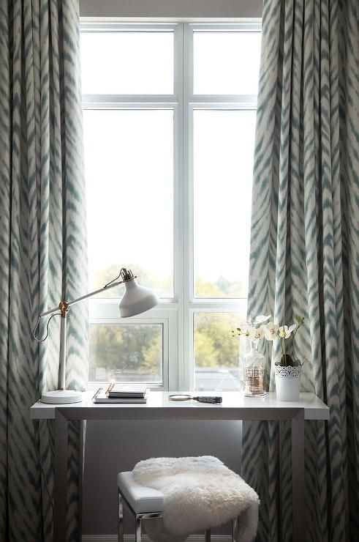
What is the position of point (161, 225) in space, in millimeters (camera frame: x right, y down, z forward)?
(-92, -226, 2811)

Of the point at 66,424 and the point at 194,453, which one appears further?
the point at 194,453

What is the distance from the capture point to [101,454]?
107 inches

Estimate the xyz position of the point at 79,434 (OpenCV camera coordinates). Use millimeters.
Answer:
(-461, 752, 2572)

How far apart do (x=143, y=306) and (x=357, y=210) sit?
3.59ft

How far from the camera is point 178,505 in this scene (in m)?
1.78

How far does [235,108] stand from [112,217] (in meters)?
0.83

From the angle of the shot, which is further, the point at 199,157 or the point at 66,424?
the point at 199,157

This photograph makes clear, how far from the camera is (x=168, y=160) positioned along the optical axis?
2.81 metres

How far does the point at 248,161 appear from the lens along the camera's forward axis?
2807mm

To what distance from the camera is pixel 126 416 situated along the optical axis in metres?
2.29

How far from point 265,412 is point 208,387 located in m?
0.53

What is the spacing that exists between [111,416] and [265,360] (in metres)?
0.76

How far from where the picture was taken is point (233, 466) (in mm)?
2725

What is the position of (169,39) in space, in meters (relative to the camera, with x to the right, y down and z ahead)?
(-0.05, -1.17, 2.82)

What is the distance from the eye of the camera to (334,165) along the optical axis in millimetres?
2596

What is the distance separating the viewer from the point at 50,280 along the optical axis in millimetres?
2604

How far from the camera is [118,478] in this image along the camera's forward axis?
212 centimetres

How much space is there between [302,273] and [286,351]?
373 mm

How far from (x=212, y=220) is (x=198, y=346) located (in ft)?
2.09
